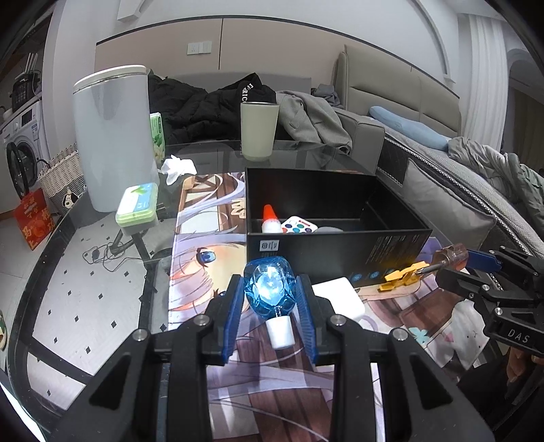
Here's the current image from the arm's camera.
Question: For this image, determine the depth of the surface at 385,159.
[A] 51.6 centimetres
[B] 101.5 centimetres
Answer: [B]

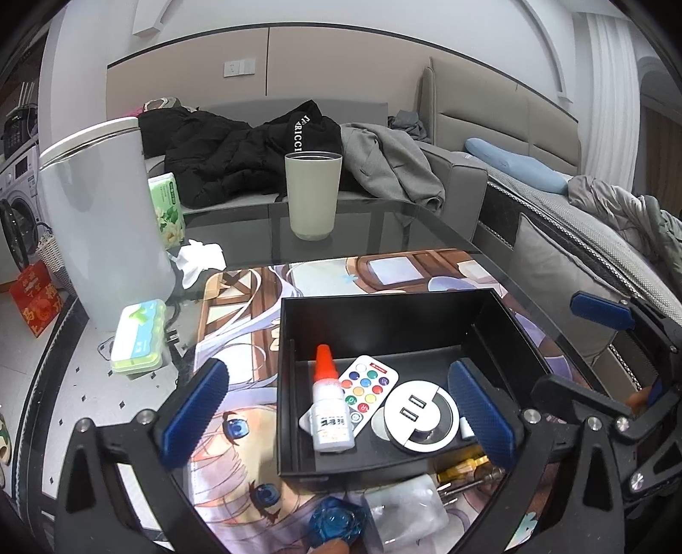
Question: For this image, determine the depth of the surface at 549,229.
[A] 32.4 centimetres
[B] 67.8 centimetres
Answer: [B]

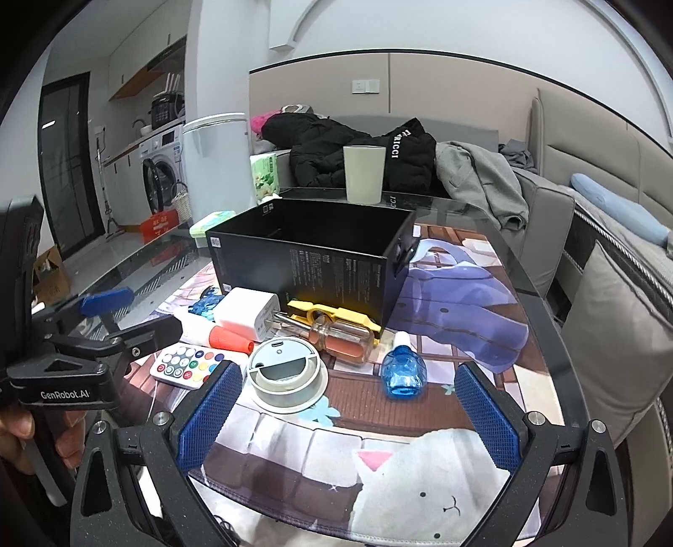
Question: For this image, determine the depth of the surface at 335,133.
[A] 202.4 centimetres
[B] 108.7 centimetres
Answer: [B]

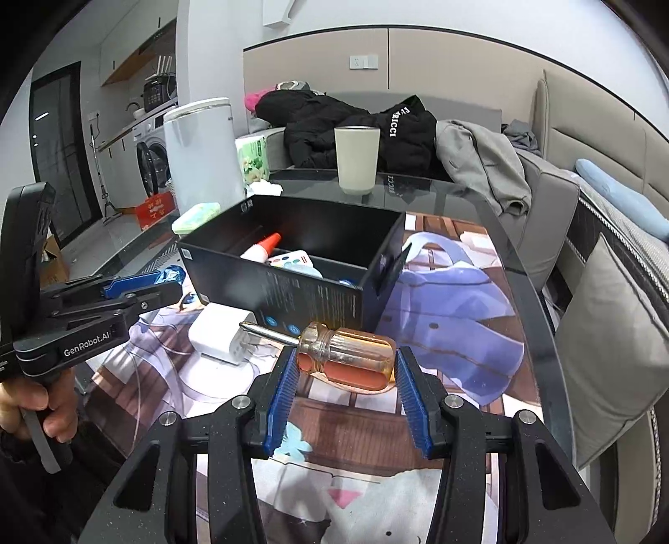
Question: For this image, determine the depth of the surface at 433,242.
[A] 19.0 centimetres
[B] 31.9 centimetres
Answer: [B]

